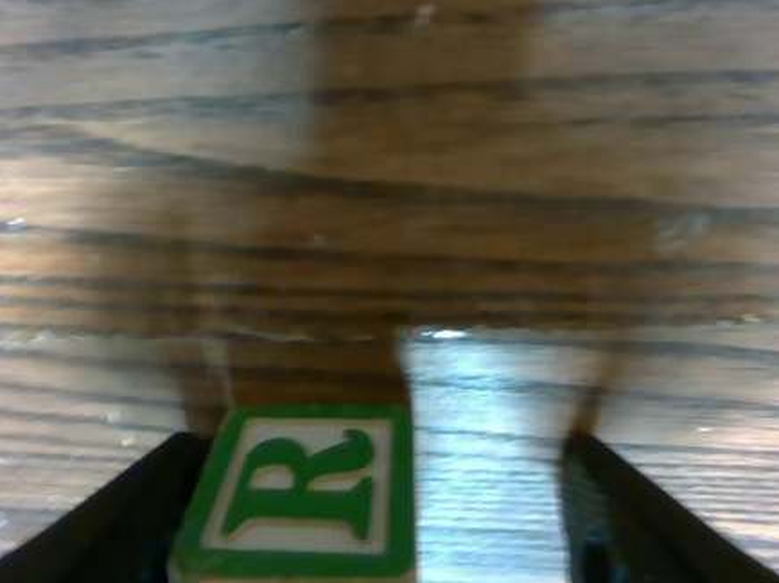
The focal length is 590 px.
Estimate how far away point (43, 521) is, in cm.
11.1
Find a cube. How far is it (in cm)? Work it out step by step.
Position in the image: (302, 512)
Opposite edges: (196, 495), (413, 495)
Apparent size = 413 − 196 = 217 px
Physical size ≈ 2.9 cm
Depth = focal length × physical size / apparent size = 590 × 2.9 / 217 = 7.9 cm
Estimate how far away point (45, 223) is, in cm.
8.2
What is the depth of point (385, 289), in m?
0.08
